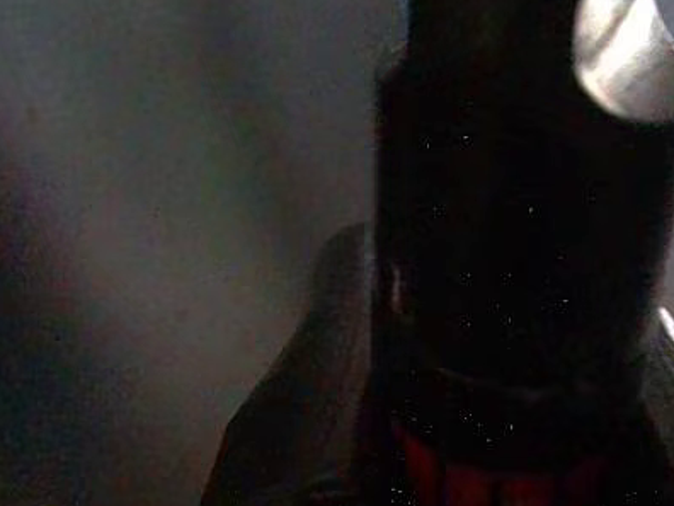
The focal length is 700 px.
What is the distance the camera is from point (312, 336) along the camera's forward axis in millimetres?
71

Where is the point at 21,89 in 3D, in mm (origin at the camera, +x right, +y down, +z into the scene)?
(-138, -73, 325)

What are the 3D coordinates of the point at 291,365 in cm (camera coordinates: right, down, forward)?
(-0.4, 1.1, 6.9)

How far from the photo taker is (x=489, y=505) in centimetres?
6.3

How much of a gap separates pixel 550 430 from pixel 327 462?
19mm

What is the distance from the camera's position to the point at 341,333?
70 mm

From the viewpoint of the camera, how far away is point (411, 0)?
61 mm

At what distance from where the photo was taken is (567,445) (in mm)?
60

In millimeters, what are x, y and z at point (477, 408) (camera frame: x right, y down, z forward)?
(12, 13, 58)

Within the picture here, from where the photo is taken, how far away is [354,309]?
2.88 inches

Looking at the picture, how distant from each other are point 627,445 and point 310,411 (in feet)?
0.095

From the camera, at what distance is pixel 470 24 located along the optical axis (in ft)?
0.188

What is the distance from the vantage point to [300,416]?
6.2 cm

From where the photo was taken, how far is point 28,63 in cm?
32.7
